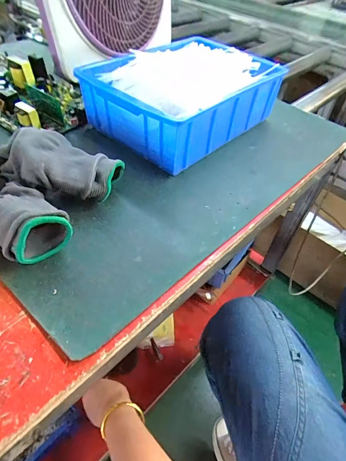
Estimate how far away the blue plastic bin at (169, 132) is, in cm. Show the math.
Opposite edges: (88, 123), (286, 70)
Actual size ≈ 33.3 cm
Size in the image = √((286 - 88)² + (123 - 70)²) = 205 px
Focal length ≈ 290 px
Distance from the camera = focal length · actual size / size in the image = 290 · 33.3 / 205 = 47.1 cm
